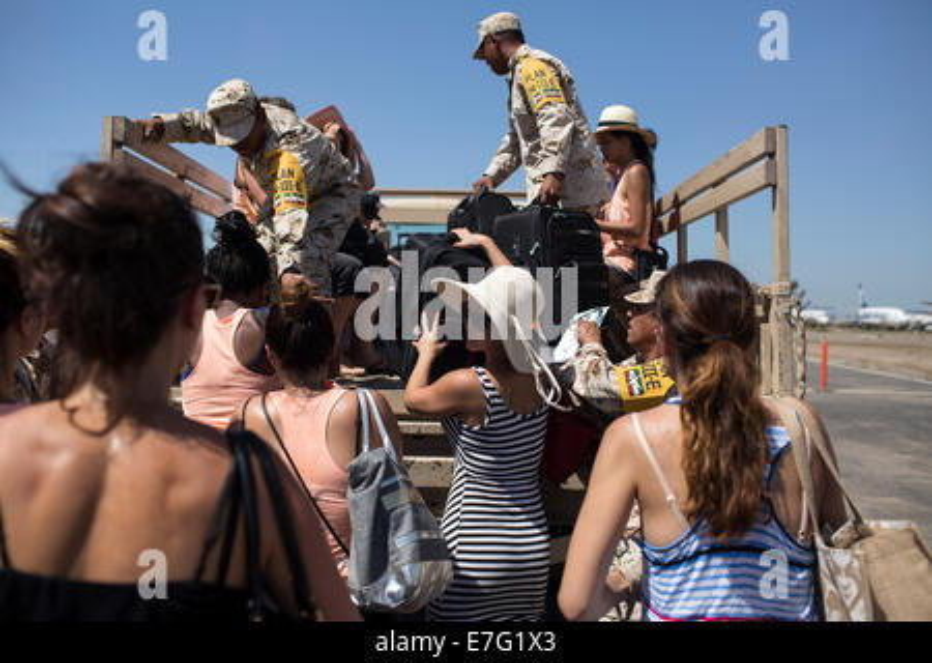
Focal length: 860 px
Which is at less depth: the backpack seen at column 392, row 531 or the woman with long dark hair seen at column 705, row 477?
The woman with long dark hair.
What's nearer the camera in this picture, the black suitcase seen at column 406, row 320 or the wide-brimmed hat seen at column 510, row 320?
The wide-brimmed hat.
whether pixel column 81, row 369 is farther from the viewer than pixel column 819, row 508
Answer yes or no.
No.
what depth is pixel column 678, row 320 at
Measure in centimetres. Spell it out.
Two hundred nine centimetres.
